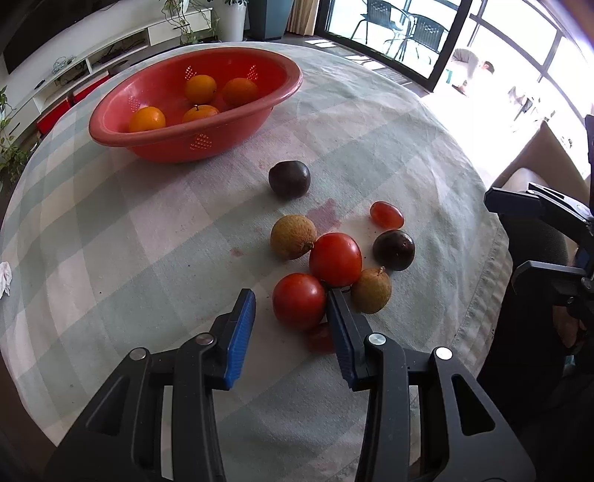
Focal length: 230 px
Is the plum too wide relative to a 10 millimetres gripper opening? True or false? true
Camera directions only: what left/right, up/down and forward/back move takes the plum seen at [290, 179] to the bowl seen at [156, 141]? left 78 millimetres / up 16 millimetres / back 46 millimetres
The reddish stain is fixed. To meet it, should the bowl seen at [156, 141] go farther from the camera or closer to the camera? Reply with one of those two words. farther
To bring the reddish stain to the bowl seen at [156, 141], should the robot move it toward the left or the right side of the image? left
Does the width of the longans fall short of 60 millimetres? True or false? true
